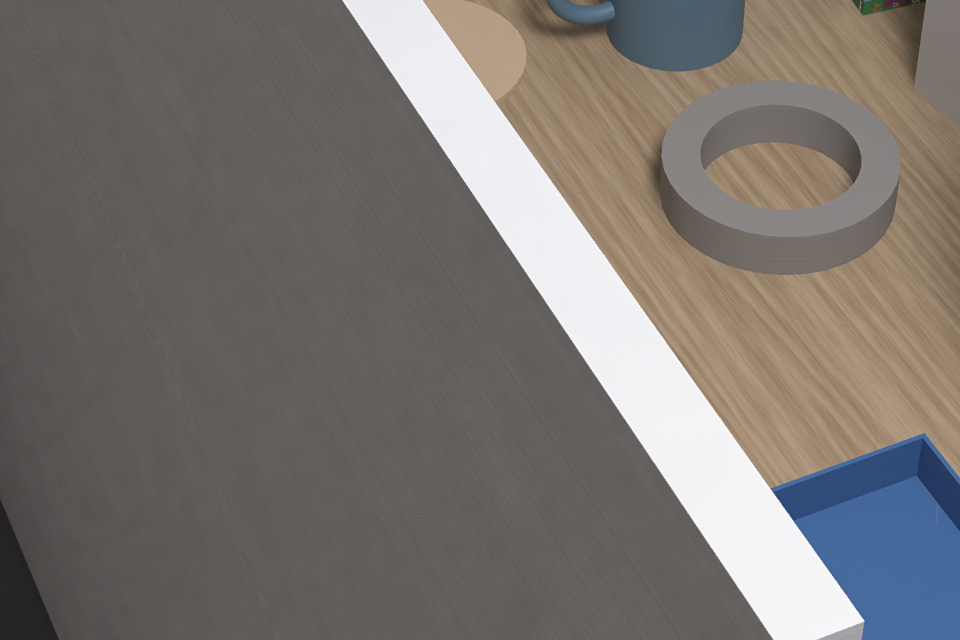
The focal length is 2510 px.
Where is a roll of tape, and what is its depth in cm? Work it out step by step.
Pixel: (771, 229)
Edges: (661, 171), (898, 184)
Size in pixels = √((898 - 661)² + (184 - 171)²) = 237 px
Physical size ≈ 11.0 cm
Distance = focal length · physical size / size in pixels = 2510 · 11.0 / 237 = 116.5 cm
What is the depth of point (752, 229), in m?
1.15
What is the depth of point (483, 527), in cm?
72.4
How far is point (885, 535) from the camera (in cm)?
104.7
